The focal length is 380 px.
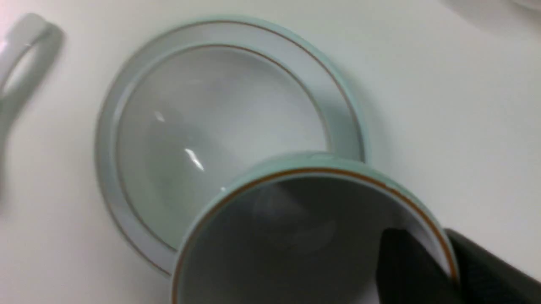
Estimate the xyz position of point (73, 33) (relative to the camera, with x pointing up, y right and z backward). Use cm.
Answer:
(9.1, -14.7, -27.7)

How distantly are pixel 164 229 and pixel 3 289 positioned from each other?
12.5cm

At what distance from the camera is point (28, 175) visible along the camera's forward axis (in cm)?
27.3

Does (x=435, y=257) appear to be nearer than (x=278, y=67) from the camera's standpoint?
Yes

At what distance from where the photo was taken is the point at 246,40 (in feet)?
0.87

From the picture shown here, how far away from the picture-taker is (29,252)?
0.27 m

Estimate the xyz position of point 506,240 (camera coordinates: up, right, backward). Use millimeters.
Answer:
(-57, 160, -271)

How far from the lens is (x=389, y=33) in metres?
0.28

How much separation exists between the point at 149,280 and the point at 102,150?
9.8 centimetres

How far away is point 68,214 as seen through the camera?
0.27 metres

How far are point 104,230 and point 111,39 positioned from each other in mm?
137

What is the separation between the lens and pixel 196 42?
10.39 inches

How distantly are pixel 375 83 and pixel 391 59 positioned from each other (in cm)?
2.1

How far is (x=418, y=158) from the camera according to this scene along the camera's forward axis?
0.27 metres

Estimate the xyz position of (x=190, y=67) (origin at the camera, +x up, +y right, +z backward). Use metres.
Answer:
(0.063, -0.060, -0.263)

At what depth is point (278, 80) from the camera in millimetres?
270

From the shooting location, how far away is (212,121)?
10.38 inches

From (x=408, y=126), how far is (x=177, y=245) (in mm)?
182

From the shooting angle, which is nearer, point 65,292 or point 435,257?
point 435,257

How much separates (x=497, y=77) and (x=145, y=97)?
24.9cm
